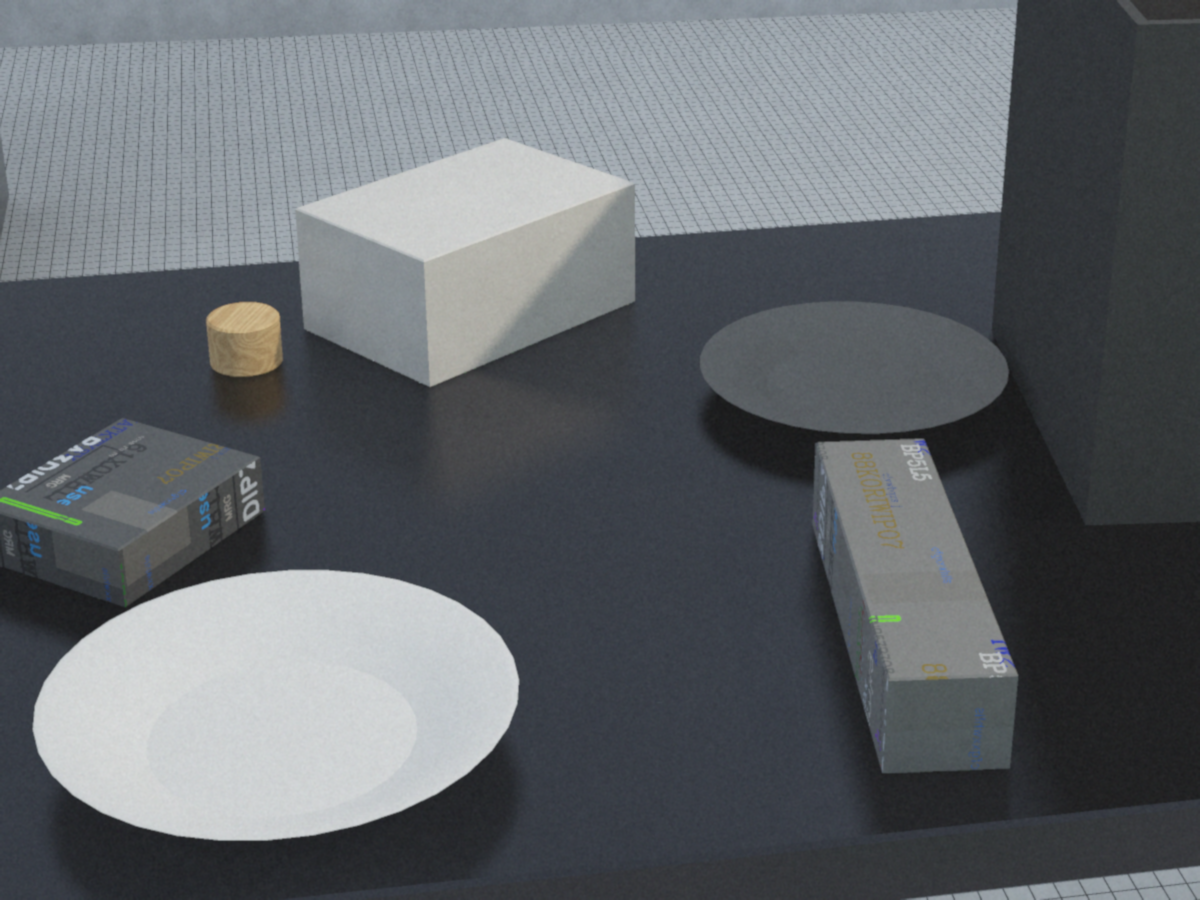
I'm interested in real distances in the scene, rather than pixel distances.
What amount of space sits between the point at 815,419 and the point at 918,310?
0.128 m

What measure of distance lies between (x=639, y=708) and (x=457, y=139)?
2.742 m

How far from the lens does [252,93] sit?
372.3 cm

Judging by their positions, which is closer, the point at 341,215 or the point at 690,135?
the point at 341,215

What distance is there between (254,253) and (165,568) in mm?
2228

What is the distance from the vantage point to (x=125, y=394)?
3.571ft

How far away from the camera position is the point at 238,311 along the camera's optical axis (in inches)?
43.78

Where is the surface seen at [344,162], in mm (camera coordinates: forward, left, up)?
(3431, 388, 436)

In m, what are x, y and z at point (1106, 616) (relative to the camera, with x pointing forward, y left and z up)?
(0.902, -0.202, -0.066)

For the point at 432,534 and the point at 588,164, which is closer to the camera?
the point at 432,534

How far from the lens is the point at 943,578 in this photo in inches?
33.45

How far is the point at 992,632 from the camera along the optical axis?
2.676ft

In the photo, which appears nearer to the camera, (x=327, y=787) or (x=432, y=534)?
(x=327, y=787)

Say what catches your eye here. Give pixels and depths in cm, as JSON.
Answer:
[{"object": "box", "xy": [126, 510], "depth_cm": 92.9}]

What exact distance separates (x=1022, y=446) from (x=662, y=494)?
171 millimetres

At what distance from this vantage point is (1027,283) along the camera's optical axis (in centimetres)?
106.2

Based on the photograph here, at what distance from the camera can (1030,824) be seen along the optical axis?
78.5 cm

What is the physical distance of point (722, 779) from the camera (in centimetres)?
80.7
